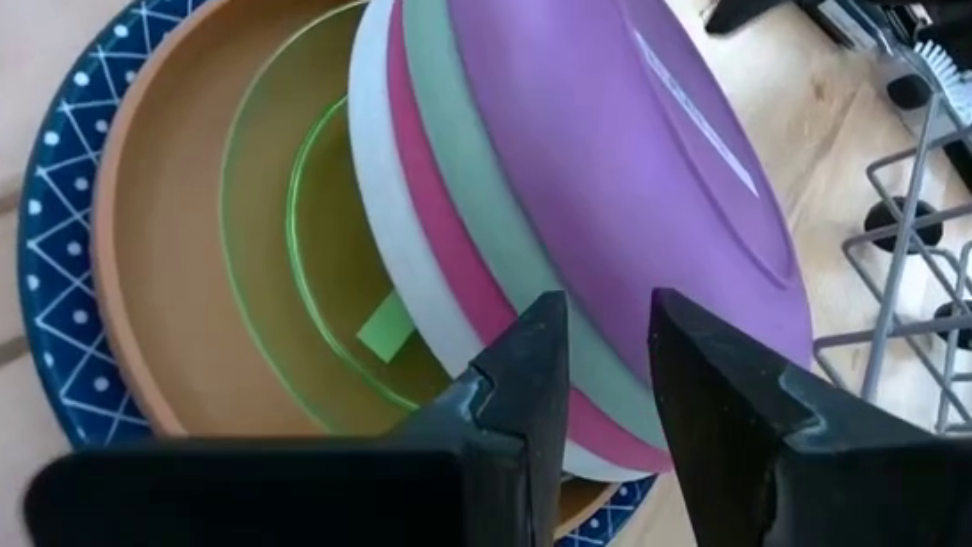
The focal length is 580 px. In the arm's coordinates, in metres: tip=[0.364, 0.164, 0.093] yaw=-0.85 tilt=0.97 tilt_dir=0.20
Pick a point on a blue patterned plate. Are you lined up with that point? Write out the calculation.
Blue patterned plate: at (89, 396)
Where the gripper would land if lowered straight down: (574, 328)
Gap right in the image ≈ -0.078 m
Gap up in the image ≈ -0.013 m
Image right, in the arm's axes = (cos(yaw), sin(yaw)) = (cos(-0.85), sin(-0.85)) = (0.660, -0.751)
Image up, in the arm's axes = (-sin(yaw), cos(yaw)) = (0.751, 0.660)
Move = gap right × image right + gap up × image up = -0.078 × (0.660, -0.751) + (-0.013) × (0.751, 0.660) = (-0.061, 0.050) m
Goal = tip + move = (0.364, 0.164) + (-0.061, 0.050) = (0.303, 0.214) m
Distance to move = √((-0.061)² + 0.050²) = 0.079 m
Lined up (within 0.02 m)? 0.079 ≥ 0.02, so no
